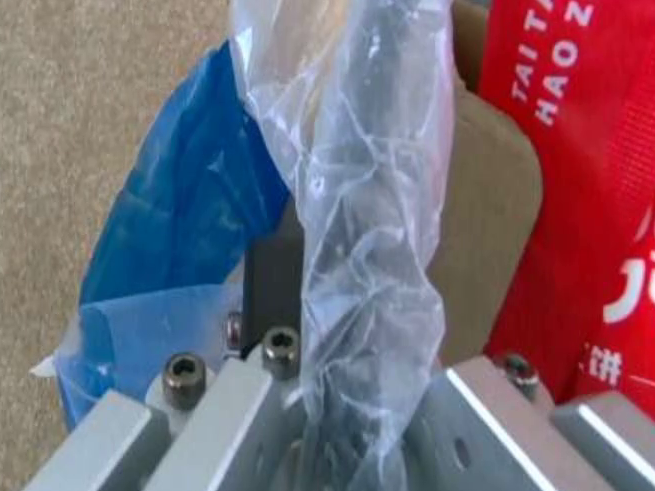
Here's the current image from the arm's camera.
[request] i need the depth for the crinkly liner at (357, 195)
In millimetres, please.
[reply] Approx. 98 millimetres.
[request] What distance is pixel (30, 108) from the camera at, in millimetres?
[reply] Approx. 397 millimetres.
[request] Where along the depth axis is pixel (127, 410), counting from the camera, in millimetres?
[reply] Approx. 80 millimetres.
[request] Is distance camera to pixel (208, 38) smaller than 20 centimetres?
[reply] No.
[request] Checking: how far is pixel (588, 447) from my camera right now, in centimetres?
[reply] Approx. 8.6 centimetres.
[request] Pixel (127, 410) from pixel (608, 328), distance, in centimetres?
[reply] Approx. 10.4 centimetres.
